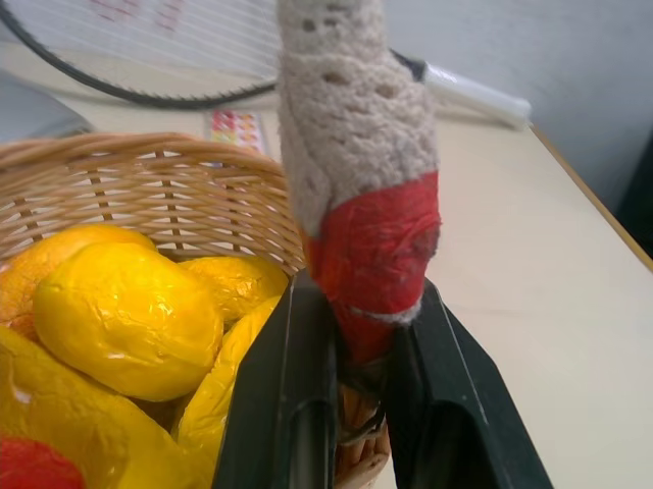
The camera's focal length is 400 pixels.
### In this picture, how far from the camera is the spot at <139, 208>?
It's 21 cm away.

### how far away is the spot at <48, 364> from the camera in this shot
About 14 cm from the camera.

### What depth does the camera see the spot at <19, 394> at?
I'd say 13 cm.

